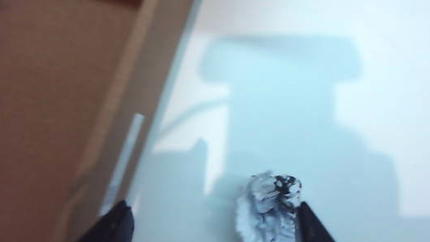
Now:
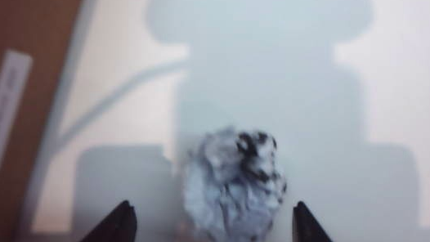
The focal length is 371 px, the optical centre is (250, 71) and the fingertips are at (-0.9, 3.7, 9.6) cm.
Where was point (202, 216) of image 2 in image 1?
[248, 236]
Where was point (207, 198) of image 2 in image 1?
[251, 223]
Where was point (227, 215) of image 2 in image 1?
[265, 237]
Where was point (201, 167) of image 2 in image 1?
[248, 200]
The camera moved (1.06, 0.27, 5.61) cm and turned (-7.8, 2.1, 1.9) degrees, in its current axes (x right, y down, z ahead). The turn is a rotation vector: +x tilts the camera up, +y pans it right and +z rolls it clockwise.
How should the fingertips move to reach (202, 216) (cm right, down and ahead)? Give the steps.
Match in image 1: (248, 236)
Lens distortion: small
Corrected for the turn = (248, 236) rotated by (7.8, -2.1, -1.9) degrees = (239, 179)
Parallax in x = 239 - 202 = 37 px
Pixels from centre = 239 - 250 = -11 px
Depth = (focal length * move right - pixels from centre * move ahead) / parallax = (371 * 1.06 - (-11) * 5.61) / 37 = (393.26 - (-61.71)) / 37 = 454.97 / 37 = 12.3 cm
Right of the camera = (x - centre x) * depth / focal length = (202 - 250) * 12.3 / 371 = -1.6 cm
Down from the camera = (y - centre y) * depth / focal length = (216 - 71) * 12.3 / 371 = 4.8 cm
Offset = (right, down, depth) - fingertips = (-1.6, 4.8, 12.3) - (-0.9, 3.7, 9.6) = (-0.7, 1.1, 2.7) cm
Between the fingers? no
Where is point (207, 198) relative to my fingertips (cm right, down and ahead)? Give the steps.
Match in image 1: (251, 223)
Lens distortion: small
Corrected for the turn = (251, 223) rotated by (7.8, -2.1, -1.9) degrees = (242, 167)
Parallax in x = 242 - 207 = 35 px
Pixels from centre = 242 - 250 = -8 px
Depth = (focal length * move right - pixels from centre * move ahead) / parallax = (371 * 1.06 - (-8) * 5.61) / 35 = (393.26 - (-44.88)) / 35 = 438.14 / 35 = 12.5 cm
Right of the camera = (x - centre x) * depth / focal length = (207 - 250) * 12.5 / 371 = -1.4 cm
Down from the camera = (y - centre y) * depth / focal length = (198 - 71) * 12.5 / 371 = 4.3 cm
Offset = (right, down, depth) - fingertips = (-1.4, 4.3, 12.5) - (-0.9, 3.7, 9.6) = (-0.5, 0.6, 2.9) cm
Between the fingers? no
